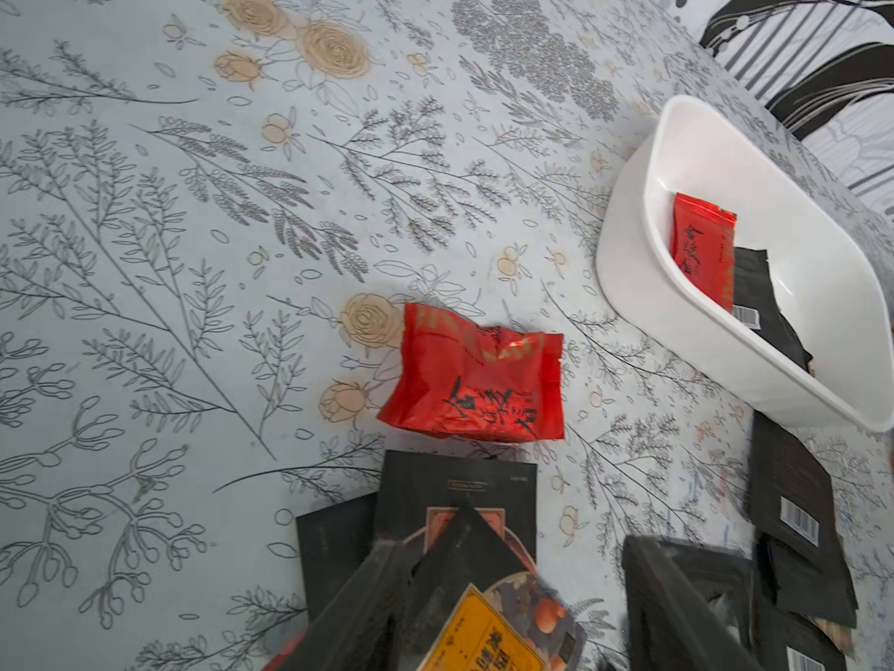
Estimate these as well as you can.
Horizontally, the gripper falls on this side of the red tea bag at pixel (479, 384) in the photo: right
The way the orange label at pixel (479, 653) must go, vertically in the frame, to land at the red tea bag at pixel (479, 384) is up.
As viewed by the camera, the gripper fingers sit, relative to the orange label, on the right.
